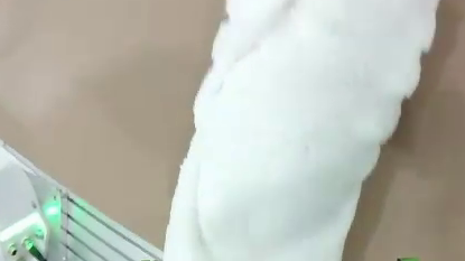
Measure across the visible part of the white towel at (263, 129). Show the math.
True size: about 7.4 cm
Endpoints: (193, 110), (376, 160)
Apparent size = sqrt((376 - 193)^2 + (160 - 110)^2) = 190 px
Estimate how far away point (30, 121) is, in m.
0.31
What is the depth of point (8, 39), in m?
0.30
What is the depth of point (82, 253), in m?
0.56
